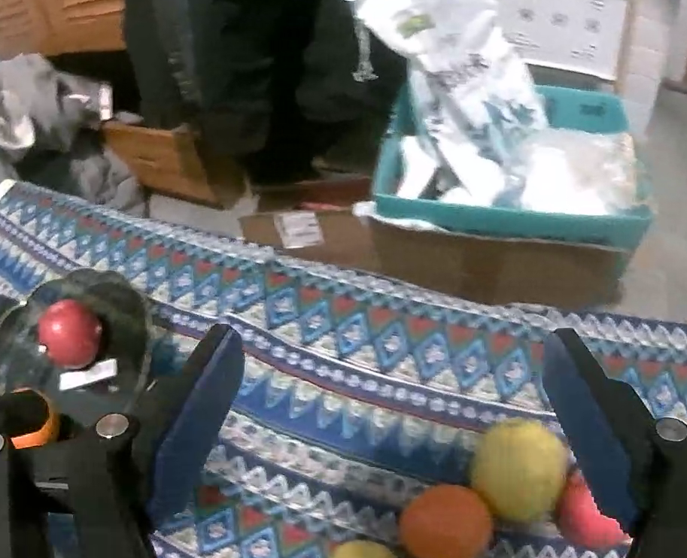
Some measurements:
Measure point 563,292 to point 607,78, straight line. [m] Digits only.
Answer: 0.357
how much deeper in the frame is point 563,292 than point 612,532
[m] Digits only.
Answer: 0.366
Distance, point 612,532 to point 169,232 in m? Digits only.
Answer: 0.518
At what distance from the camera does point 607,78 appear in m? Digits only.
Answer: 0.605
